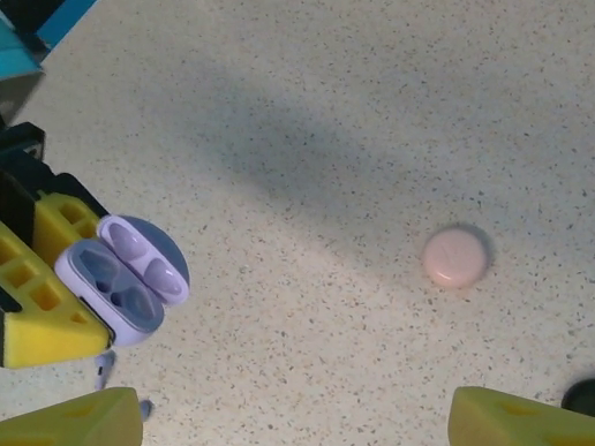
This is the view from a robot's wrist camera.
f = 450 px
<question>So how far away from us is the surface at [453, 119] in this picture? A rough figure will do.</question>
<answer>17 inches</answer>
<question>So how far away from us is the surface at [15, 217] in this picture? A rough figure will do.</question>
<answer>8 inches</answer>
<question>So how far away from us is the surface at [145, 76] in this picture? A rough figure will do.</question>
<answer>22 inches</answer>
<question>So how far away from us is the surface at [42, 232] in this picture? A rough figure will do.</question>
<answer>7 inches</answer>
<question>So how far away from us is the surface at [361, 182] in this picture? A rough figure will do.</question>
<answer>17 inches</answer>
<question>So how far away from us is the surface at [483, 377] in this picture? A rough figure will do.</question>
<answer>13 inches</answer>
